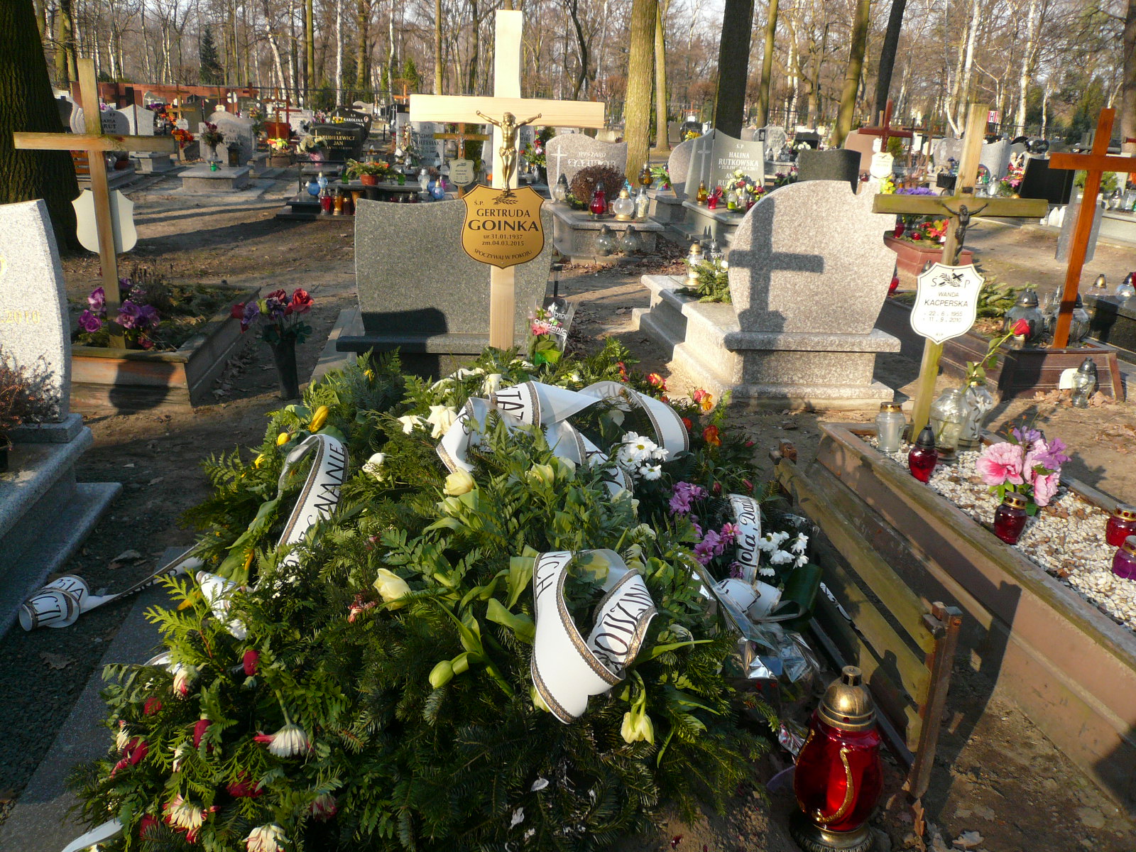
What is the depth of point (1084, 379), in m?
5.44
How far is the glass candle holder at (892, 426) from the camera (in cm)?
376.0
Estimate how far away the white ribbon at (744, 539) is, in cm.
255.0
